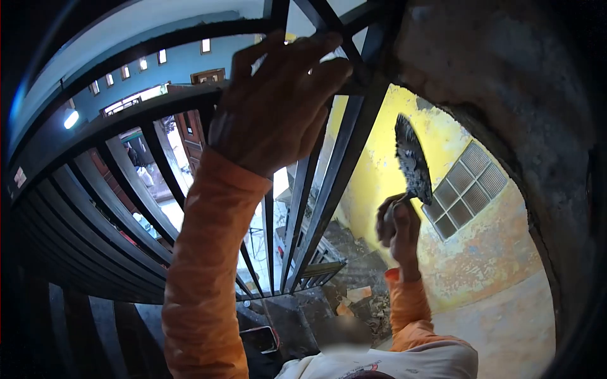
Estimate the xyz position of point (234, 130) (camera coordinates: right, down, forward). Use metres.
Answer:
(-0.056, -0.051, 0.143)

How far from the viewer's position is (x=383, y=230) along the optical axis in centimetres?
33.4

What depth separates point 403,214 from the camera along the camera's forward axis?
271mm

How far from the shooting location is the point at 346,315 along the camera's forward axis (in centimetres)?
156.7

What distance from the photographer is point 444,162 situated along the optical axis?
1145mm

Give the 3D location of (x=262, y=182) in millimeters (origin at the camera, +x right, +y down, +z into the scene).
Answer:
(-42, -11, 188)

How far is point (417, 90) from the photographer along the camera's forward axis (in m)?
0.156

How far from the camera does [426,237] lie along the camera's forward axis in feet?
4.739

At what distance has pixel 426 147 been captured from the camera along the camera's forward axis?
1.262m

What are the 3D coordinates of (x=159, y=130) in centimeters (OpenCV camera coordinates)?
(-15.4, -6.7, 15.6)

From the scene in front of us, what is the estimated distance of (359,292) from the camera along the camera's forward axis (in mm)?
1809

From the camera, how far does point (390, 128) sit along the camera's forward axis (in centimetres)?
156.5
